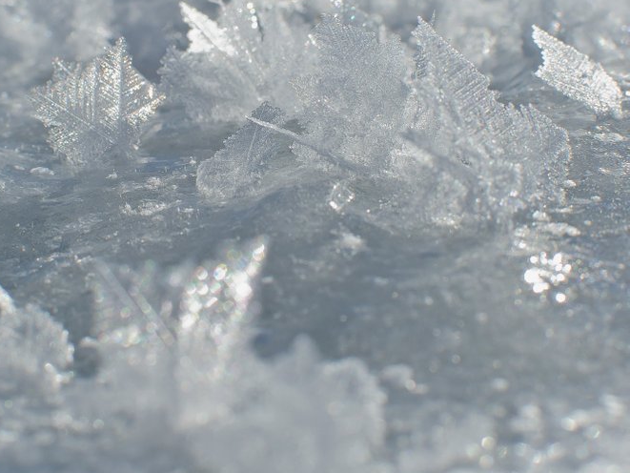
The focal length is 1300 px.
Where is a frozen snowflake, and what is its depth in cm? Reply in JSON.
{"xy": [97, 106], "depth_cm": 16.1}
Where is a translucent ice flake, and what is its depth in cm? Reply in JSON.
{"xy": [483, 133], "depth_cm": 14.3}
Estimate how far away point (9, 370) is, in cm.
12.3
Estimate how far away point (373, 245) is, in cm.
13.8
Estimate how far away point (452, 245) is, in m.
0.135
